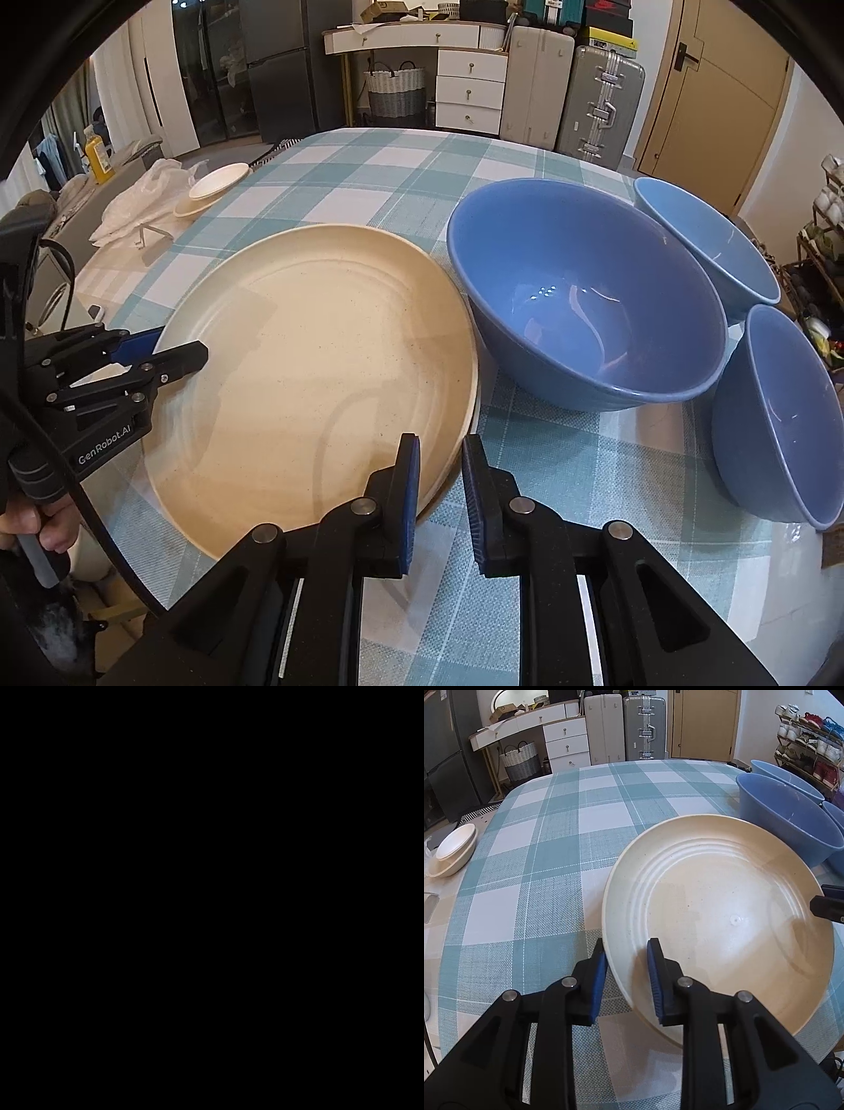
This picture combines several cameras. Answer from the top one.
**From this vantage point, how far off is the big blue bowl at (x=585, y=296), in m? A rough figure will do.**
0.23

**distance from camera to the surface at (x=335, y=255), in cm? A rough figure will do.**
19

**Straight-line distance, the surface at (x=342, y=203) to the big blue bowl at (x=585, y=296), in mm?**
289

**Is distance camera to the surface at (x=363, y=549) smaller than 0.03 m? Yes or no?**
no

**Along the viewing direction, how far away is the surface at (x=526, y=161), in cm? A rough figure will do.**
42

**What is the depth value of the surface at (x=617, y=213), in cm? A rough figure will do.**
20

